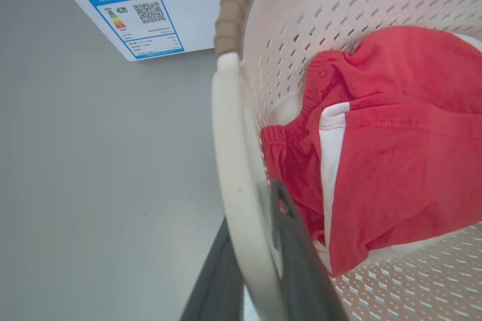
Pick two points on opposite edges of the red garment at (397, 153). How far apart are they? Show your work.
Real span ≈ 15.9 cm
Edges: (364, 38), (422, 239)
Span in pixels = √((422 − 364)² + (239 − 38)²) = 209 px
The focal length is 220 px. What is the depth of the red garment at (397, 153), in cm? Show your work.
Distance from the camera = focal length × real span / span in pixels = 220 × 15.9 / 209 = 16.7 cm
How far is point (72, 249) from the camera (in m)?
0.197
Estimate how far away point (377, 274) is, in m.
0.176
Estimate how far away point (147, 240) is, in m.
0.205
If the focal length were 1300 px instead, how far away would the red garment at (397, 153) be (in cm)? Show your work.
Distance from the camera = focal length × real span / span in pixels = 1300 × 15.9 / 209 = 98.9 cm
